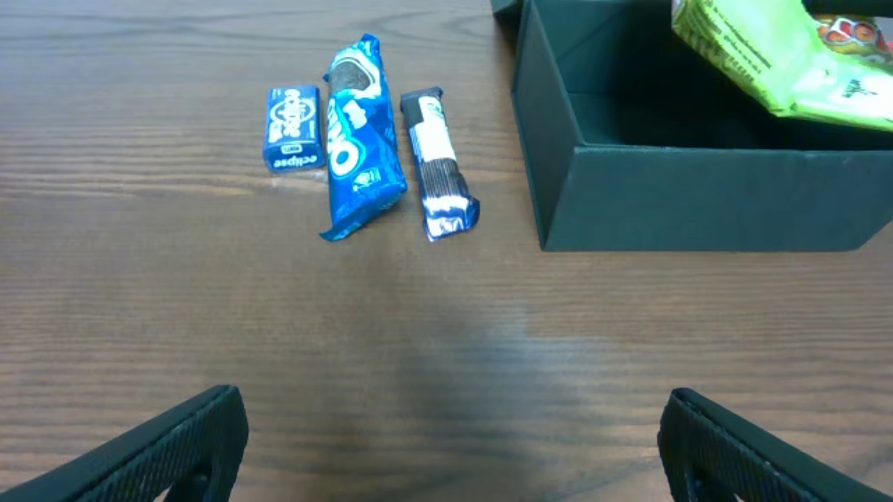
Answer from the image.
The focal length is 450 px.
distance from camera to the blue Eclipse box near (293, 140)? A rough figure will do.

around 12 inches

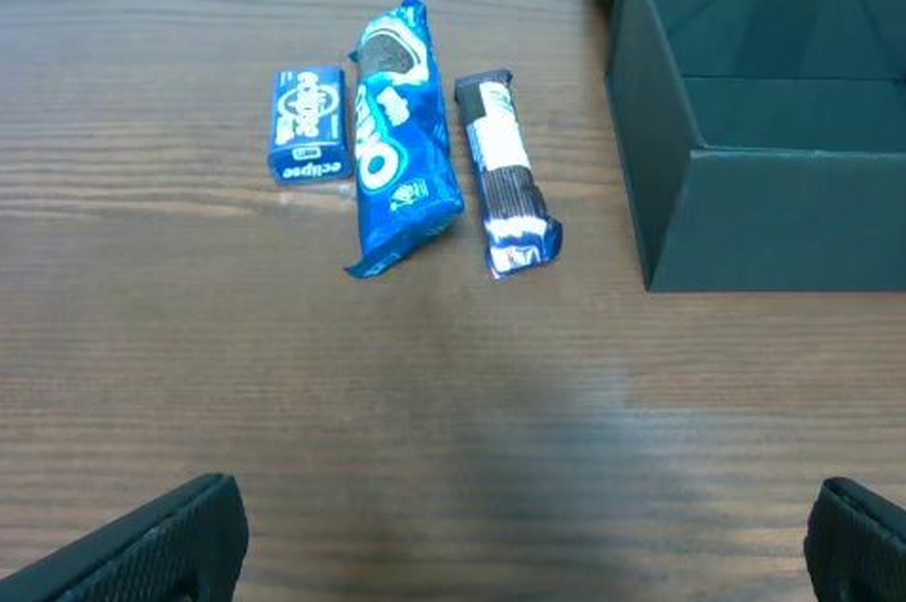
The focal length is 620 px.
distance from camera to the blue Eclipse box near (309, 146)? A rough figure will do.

around 12 inches

